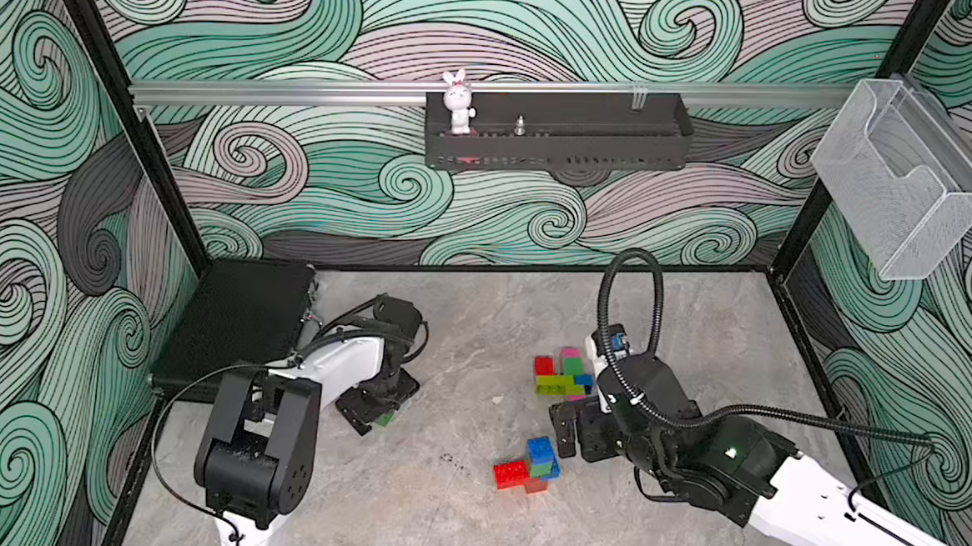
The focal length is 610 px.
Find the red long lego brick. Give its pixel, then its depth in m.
(511, 473), 0.886 m
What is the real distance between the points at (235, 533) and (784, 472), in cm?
49.2
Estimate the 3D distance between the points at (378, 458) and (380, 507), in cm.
8.0
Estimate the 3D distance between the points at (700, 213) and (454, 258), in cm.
49.3
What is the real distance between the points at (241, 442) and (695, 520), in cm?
67.0
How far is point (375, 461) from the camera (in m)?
0.96
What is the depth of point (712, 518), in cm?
90.3
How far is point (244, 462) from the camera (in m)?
0.55
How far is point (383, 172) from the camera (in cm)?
111.4
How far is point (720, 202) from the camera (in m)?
1.18
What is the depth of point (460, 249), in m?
1.23
